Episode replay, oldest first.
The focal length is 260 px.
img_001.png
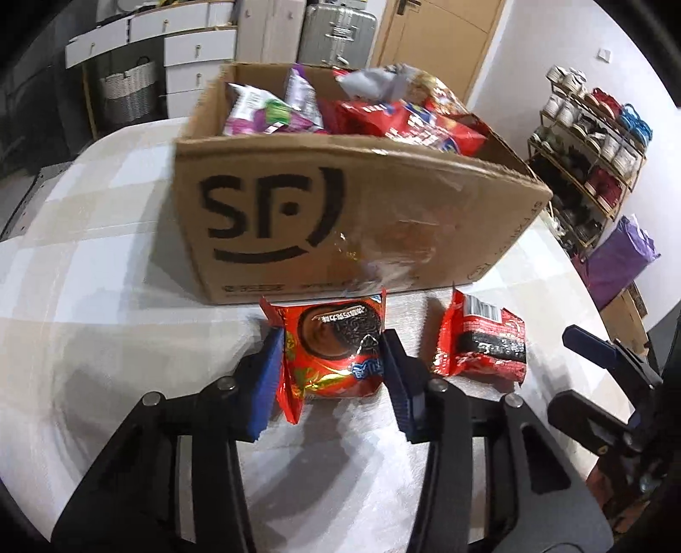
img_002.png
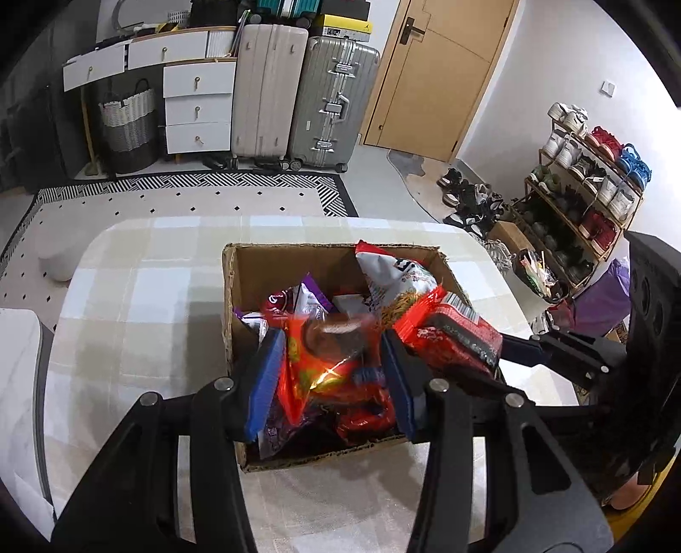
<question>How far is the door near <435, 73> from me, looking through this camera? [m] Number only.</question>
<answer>1.718</answer>
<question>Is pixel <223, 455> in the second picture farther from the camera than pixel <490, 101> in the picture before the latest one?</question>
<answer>Nope</answer>
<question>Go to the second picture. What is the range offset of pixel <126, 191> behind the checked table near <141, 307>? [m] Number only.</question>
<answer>0.913</answer>
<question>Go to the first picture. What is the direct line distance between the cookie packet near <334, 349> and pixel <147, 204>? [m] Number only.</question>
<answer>0.225</answer>
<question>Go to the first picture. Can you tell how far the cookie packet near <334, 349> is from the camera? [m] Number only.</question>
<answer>0.117</answer>
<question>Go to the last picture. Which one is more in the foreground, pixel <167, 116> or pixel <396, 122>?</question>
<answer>pixel <167, 116></answer>
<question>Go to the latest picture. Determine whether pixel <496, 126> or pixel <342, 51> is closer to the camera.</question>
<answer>pixel <342, 51></answer>
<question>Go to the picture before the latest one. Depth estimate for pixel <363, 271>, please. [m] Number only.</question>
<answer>0.151</answer>
